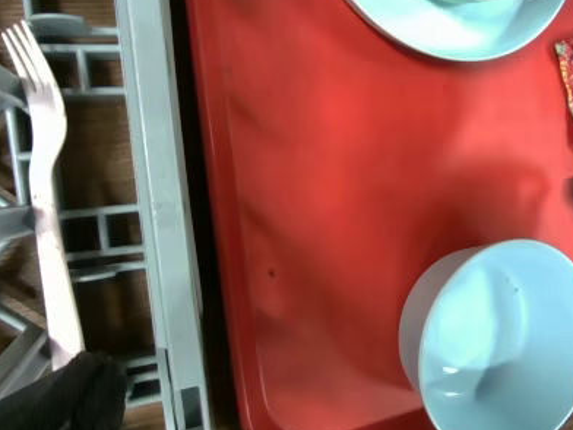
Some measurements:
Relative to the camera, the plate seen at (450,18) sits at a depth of 26.6 cm.
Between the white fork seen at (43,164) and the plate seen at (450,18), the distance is 22.3 cm.
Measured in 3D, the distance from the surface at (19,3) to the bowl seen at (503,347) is 31.9 cm.
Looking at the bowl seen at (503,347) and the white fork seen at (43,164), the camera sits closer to the white fork.
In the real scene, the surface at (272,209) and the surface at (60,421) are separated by 17.6 cm, point to point.
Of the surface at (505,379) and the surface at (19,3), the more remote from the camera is the surface at (505,379).
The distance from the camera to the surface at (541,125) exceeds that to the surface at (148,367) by 5.6 cm.
